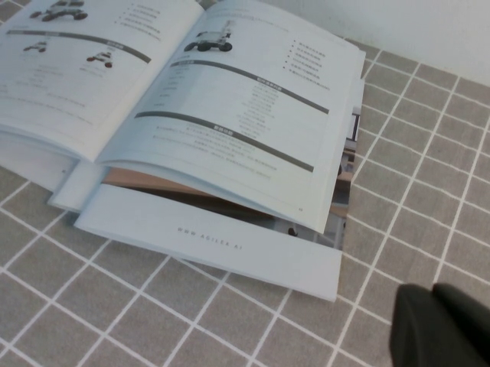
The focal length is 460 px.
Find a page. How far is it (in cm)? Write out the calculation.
Pixel: (242, 115)
Edge pixels: (161, 76), (346, 134)
Size in pixels = sqrt((346 - 161)**2 + (134 - 76)**2) = 194 px
Actual size ~ 20.0 cm
Distance = focal length * actual size / size in pixels = 460 * 20.0 / 194 = 47.4 cm
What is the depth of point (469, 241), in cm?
41.7
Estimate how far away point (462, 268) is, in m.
0.40
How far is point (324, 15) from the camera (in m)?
0.61
